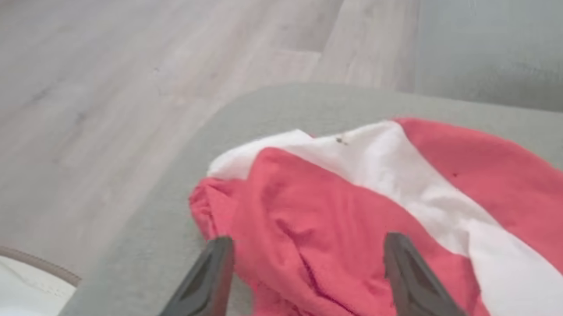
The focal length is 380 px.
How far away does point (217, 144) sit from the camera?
0.309 m

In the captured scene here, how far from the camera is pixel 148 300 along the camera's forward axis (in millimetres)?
200

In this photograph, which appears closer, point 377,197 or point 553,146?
point 377,197

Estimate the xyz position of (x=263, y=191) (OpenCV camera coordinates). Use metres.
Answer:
(-0.008, 0.017, 0.191)

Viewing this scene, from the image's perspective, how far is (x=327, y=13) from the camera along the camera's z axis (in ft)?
4.525

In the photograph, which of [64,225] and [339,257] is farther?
[64,225]

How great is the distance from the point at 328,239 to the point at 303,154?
47 millimetres

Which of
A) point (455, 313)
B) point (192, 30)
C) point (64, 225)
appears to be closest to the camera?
point (455, 313)

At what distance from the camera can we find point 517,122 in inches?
11.95

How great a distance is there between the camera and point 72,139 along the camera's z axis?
2.942ft

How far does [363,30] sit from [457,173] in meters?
1.167

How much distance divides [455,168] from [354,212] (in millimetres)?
63

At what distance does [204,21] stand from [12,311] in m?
1.086

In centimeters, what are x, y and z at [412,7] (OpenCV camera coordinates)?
(47.3, -54.1, 142.5)

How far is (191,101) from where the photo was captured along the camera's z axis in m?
0.996

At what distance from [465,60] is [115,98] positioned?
0.831 meters

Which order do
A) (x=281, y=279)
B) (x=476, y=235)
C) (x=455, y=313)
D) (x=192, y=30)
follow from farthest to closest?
1. (x=192, y=30)
2. (x=476, y=235)
3. (x=281, y=279)
4. (x=455, y=313)

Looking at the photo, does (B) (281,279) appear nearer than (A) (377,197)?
Yes

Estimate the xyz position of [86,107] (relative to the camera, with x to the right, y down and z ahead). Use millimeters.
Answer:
(-478, -123, 992)

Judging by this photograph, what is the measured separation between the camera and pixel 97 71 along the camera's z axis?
1.116 meters

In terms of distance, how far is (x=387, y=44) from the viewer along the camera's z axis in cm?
120.9

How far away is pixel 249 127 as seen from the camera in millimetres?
322

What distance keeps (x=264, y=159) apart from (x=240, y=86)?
0.864 metres
